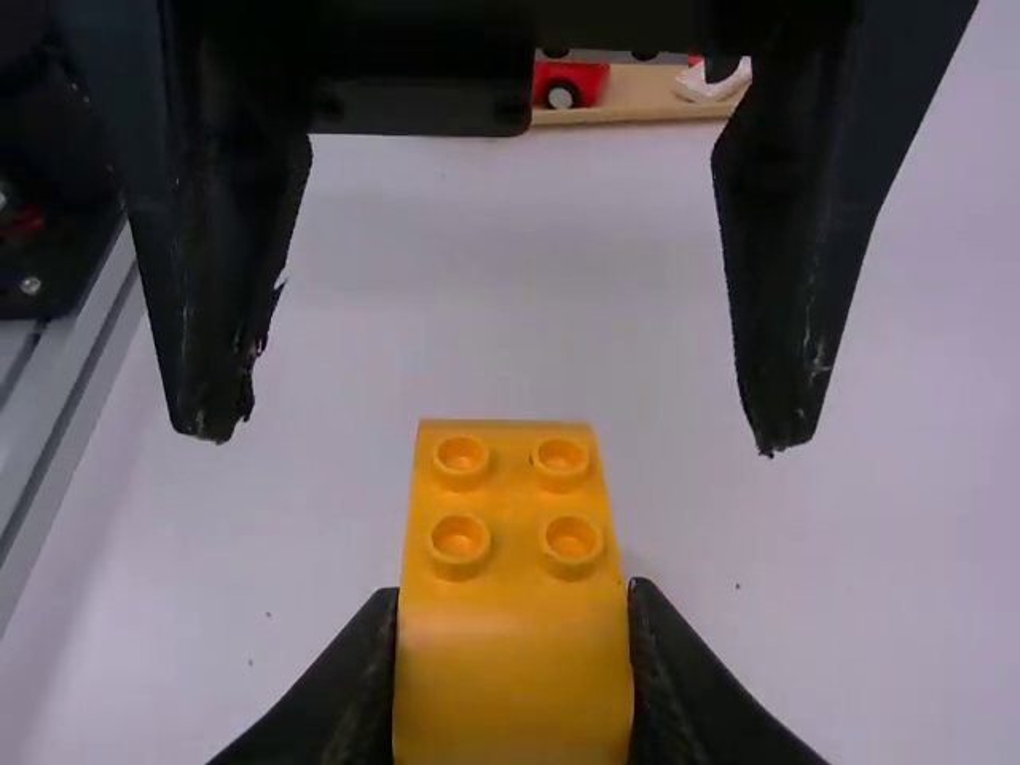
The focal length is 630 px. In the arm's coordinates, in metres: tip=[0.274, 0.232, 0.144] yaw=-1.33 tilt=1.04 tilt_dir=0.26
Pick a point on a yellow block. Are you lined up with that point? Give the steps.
Yellow block: at (513, 678)
Spot straight below the gripper: (516, 619)
Error right in the picture ≈ 0.000 m
Error up in the picture ≈ -0.009 m
Picture right, in the arm's axes = (cos(yaw), sin(yaw)) = (cos(-1.33), sin(-1.33)) = (0.238, -0.971)
Picture up, in the arm's axes = (-sin(yaw), cos(yaw)) = (0.971, 0.238)
Move = error right × picture right + error up × picture up = 0.000 × (0.238, -0.971) + (-0.009) × (0.971, 0.238) = (-0.009, -0.002) m
Goal = tip + move = (0.274, 0.232) + (-0.009, -0.002) = (0.265, 0.230) m
Length of the move = √((-0.009)² + (-0.002)²) = 0.009 m
Lined up (within 0.02 m)? 0.009 < 0.02, so yes
